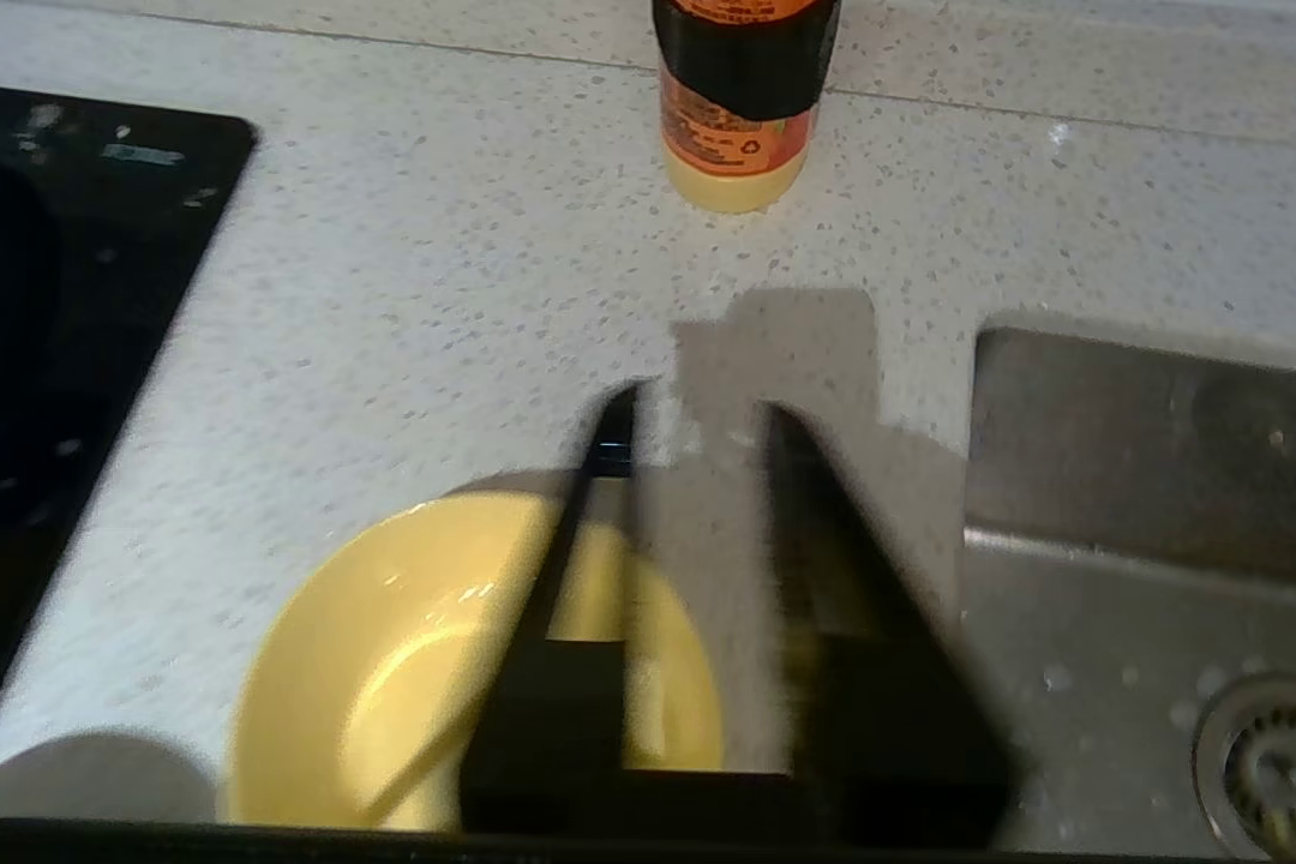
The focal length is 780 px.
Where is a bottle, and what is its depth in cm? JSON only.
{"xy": [742, 46], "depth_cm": 21.8}
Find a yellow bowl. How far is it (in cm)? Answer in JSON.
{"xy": [384, 643], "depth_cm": 22.3}
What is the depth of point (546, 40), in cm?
32.3
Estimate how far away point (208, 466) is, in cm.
26.3
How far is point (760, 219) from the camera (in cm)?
28.3
